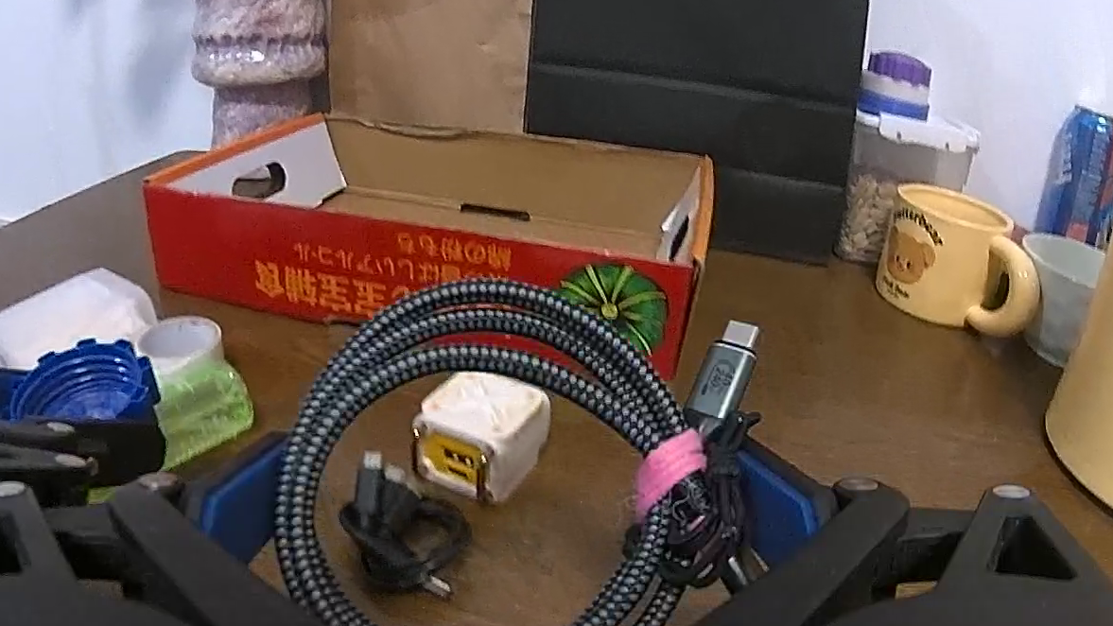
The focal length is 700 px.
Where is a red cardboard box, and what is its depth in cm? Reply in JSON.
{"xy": [605, 214], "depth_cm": 55.0}
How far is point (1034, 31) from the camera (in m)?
0.50
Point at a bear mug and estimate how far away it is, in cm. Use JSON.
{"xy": [947, 252], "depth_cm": 41.4}
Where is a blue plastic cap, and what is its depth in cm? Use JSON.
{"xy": [91, 380], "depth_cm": 19.5}
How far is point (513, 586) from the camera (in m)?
0.23
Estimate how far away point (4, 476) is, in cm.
10.2
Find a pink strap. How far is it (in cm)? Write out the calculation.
Position in the image: (679, 458)
Edges: (636, 495), (701, 439)
Size in pixels = √((701 - 636)² + (495 - 439)²) = 86 px
Real size ≈ 1.7 cm
Depth = focal length × real size / size in pixels = 700 × 1.7 / 86 = 13.8 cm
